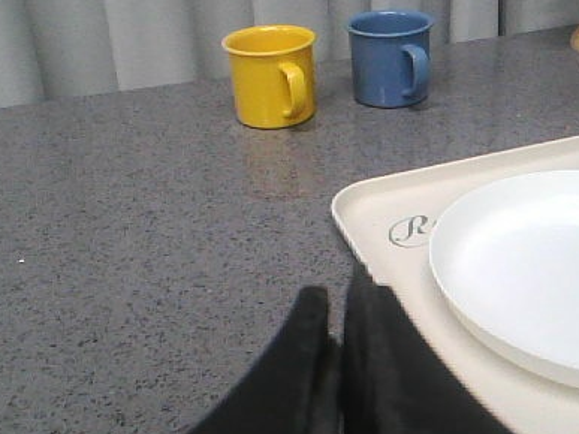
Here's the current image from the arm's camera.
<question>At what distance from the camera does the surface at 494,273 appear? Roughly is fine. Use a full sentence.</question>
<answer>The camera is separated from the surface at 494,273 by 40 cm.</answer>
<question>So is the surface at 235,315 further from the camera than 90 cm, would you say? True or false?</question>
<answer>false</answer>
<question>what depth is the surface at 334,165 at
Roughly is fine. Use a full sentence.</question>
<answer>The z-distance from the camera to the surface at 334,165 is 54 cm.</answer>
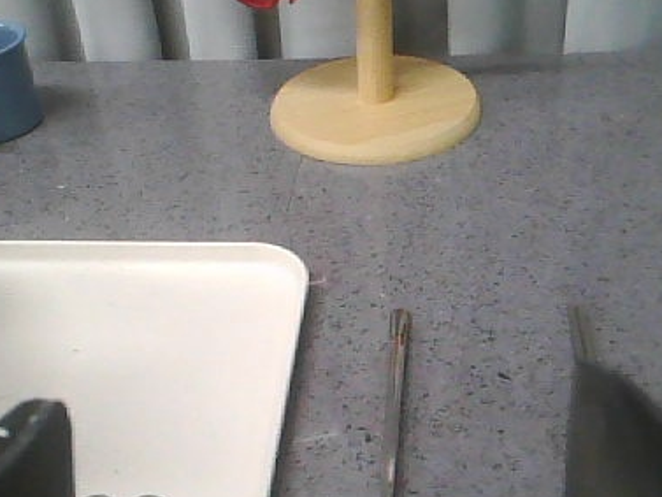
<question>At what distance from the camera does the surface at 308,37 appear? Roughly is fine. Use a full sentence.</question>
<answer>The camera is separated from the surface at 308,37 by 70 cm.</answer>
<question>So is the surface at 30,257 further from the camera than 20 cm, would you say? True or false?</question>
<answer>true</answer>
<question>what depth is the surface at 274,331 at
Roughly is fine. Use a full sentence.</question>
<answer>The z-distance from the camera to the surface at 274,331 is 43 cm.</answer>
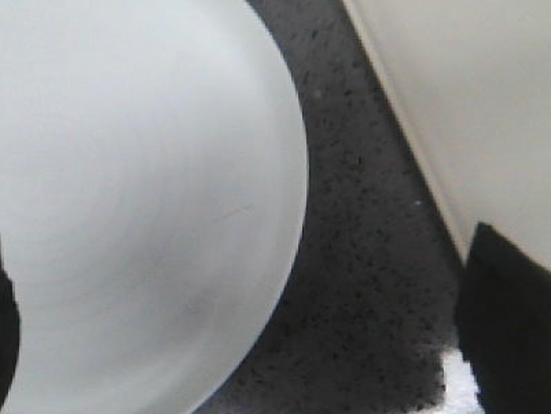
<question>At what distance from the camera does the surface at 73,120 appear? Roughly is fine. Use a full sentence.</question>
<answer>The camera is separated from the surface at 73,120 by 24 cm.</answer>
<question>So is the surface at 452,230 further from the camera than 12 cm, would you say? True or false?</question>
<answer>true</answer>
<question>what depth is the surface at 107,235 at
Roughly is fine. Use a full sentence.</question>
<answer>The z-distance from the camera to the surface at 107,235 is 23 cm.</answer>
